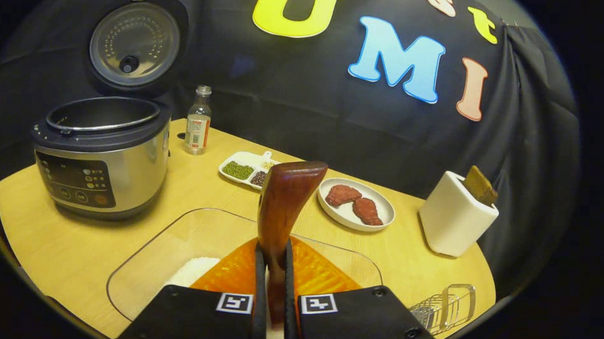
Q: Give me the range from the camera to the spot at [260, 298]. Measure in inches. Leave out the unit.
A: 2.8
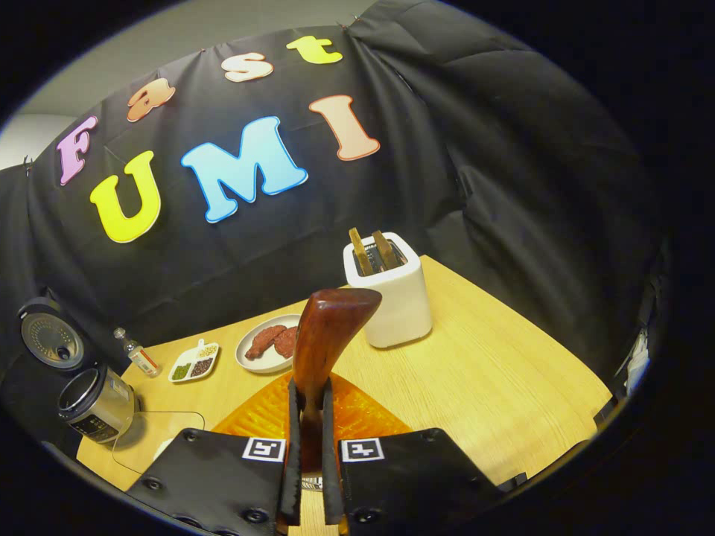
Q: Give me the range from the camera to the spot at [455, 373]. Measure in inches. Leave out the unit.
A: 12.0
